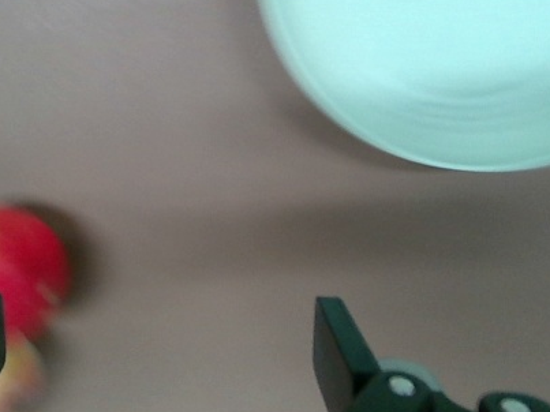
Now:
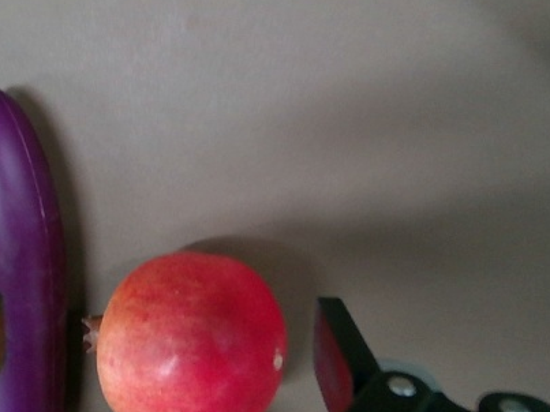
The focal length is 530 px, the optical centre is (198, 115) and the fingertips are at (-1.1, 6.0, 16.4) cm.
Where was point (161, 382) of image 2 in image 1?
out of view
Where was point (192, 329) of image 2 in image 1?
out of view
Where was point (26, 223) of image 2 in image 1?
out of view
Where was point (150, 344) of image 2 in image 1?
out of view
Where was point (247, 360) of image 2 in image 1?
[25, 293]
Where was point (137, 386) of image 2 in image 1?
out of view
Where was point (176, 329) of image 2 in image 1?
out of view
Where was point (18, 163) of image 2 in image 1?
out of view
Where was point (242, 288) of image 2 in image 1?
[35, 242]
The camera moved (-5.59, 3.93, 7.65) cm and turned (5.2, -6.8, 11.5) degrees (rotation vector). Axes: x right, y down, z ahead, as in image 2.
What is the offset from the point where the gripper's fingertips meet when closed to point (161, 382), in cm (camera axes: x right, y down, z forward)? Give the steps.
Match in image 1: out of view, so can't triangulate
Estimated depth: about 19.8 cm
Right of the camera = (x - centre x) * depth / focal length = (161 - 198) * 19.8 / 530 = -1.4 cm
Down from the camera = (y - centre y) * depth / focal length = (382 - 115) * 19.8 / 530 = 10.0 cm
From the fingertips = (right, down, depth) - fingertips = (-1.4, 10.0, 19.8) - (-1.1, 6.0, 16.4) = (-0.3, 4.0, 3.4) cm
Between the fingers? no
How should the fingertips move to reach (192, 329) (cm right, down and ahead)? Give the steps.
Match in image 1: out of view, so can't triangulate
Estimated depth: about 20.1 cm
Right of the camera = (x - centre x) * depth / focal length = (192 - 198) * 20.1 / 530 = -0.2 cm
Down from the camera = (y - centre y) * depth / focal length = (329 - 115) * 20.1 / 530 = 8.1 cm
From the fingertips = (right, down, depth) - fingertips = (-0.2, 8.1, 20.1) - (-1.1, 6.0, 16.4) = (0.9, 2.1, 3.7) cm
Between the fingers? no
